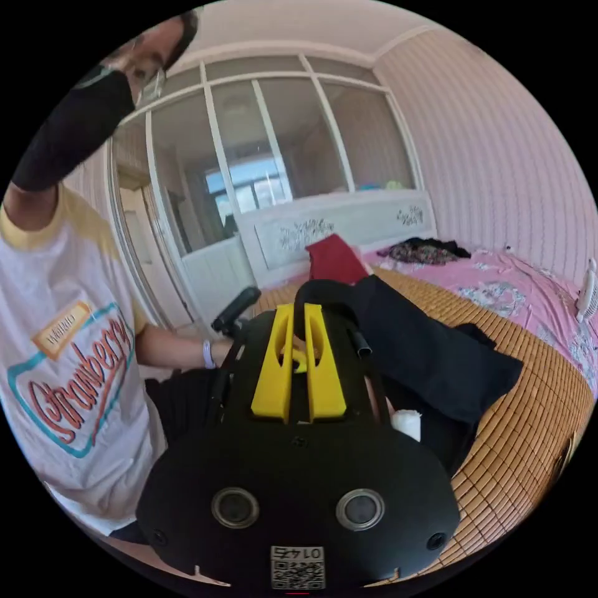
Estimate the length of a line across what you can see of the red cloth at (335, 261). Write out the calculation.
Physical size ≈ 21.5 cm
Edges: (309, 274), (354, 253)
Size in pixels = √((354 - 309)² + (274 - 253)²) = 50 px
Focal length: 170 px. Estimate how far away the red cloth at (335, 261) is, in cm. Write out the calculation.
Depth = focal length · physical size / size in pixels = 170 · 21.5 / 50 = 73.1 cm
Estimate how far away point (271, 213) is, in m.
0.980
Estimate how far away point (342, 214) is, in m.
1.070
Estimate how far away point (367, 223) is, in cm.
112.5
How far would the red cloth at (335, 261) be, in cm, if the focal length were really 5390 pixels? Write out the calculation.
Depth = focal length · physical size / size in pixels = 5390 · 21.5 / 50 = 2317.7 cm
